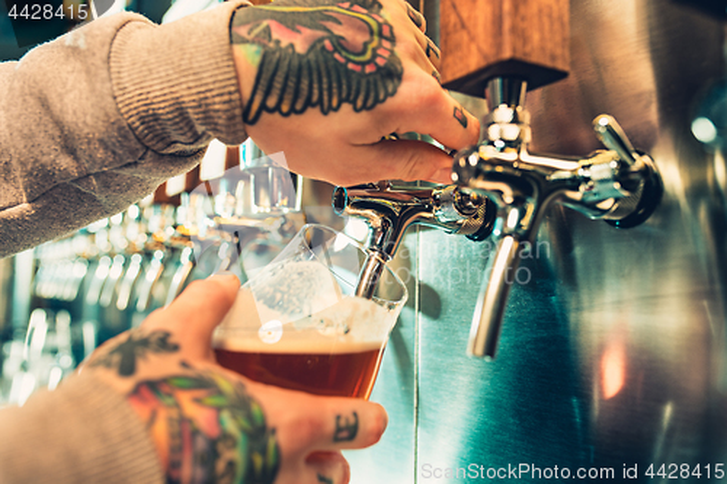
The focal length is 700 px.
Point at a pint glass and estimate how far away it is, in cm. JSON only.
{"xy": [311, 319], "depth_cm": 31.7}
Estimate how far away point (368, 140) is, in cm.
34.8
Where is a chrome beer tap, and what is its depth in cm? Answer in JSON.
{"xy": [540, 188], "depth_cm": 29.5}
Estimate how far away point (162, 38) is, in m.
0.35
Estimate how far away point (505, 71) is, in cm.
30.5
